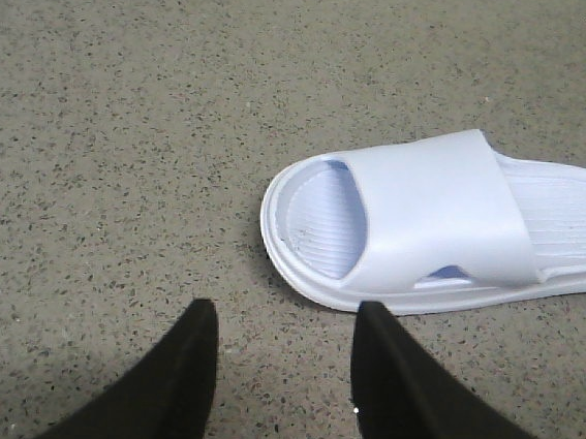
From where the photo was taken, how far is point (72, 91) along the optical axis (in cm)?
30.6

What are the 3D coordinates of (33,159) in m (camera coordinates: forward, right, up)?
(0.276, -0.140, 0.033)

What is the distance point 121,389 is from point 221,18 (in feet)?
1.13

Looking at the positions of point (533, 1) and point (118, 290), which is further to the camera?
point (533, 1)

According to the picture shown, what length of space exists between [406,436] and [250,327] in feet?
0.58

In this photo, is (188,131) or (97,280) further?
(188,131)

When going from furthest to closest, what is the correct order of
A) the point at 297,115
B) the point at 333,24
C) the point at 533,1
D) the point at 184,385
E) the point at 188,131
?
the point at 533,1 > the point at 333,24 > the point at 297,115 > the point at 188,131 > the point at 184,385

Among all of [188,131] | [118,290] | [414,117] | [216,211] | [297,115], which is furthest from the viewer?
[414,117]

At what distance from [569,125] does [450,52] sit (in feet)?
0.35

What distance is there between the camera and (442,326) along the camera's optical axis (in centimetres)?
27.5

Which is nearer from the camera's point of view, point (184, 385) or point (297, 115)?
point (184, 385)

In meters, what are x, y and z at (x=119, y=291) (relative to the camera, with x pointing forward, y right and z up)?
(0.247, -0.083, -0.035)

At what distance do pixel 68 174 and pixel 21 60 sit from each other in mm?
93

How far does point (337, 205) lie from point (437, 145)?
0.06m

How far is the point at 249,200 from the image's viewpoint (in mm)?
290

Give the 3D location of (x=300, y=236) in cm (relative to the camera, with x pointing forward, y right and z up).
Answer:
(25.6, 0.4, -0.8)

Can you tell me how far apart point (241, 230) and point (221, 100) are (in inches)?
3.87

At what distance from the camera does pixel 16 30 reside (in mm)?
323

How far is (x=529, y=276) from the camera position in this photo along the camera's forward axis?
256mm

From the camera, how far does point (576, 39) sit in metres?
0.46

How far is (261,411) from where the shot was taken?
23.3cm

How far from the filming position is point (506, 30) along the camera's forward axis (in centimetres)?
44.0

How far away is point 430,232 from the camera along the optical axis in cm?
24.6
